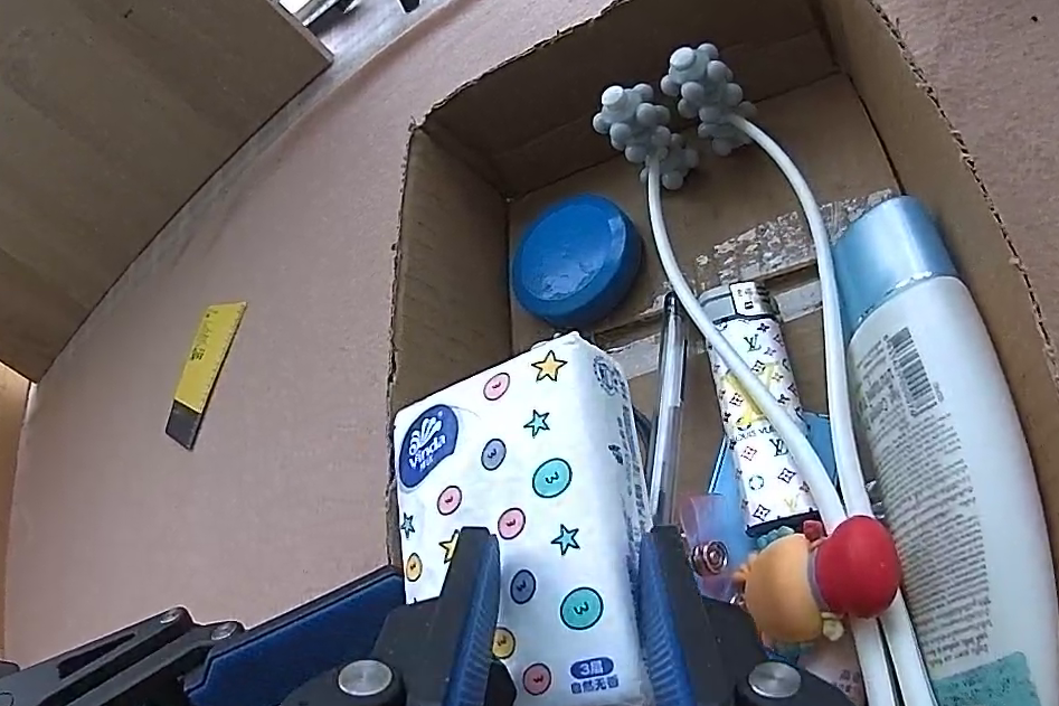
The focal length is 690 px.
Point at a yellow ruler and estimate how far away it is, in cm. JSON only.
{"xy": [201, 376], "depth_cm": 40.3}
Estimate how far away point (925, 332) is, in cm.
14.7
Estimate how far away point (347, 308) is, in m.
0.342
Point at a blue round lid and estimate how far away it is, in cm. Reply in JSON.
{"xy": [577, 257], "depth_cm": 24.0}
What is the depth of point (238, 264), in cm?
42.5
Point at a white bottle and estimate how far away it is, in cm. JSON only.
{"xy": [941, 442], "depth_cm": 13.8}
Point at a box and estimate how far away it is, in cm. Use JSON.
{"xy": [1052, 399], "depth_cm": 11.4}
